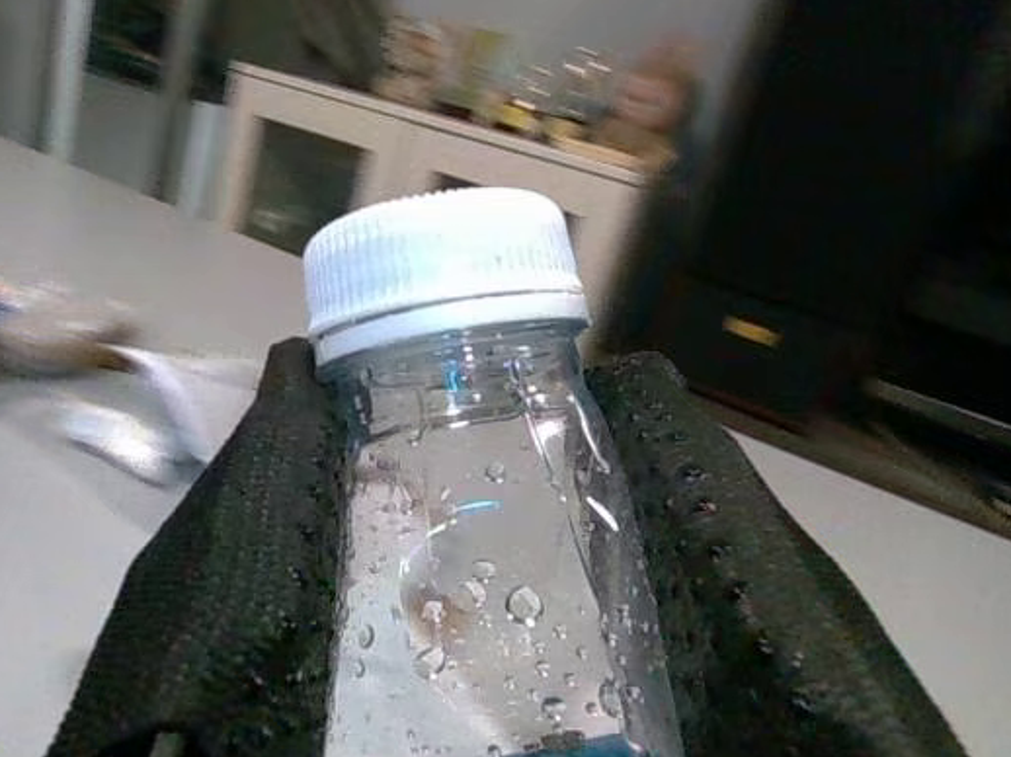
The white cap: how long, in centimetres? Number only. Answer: 3.0
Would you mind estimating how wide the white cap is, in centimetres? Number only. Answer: 1.5
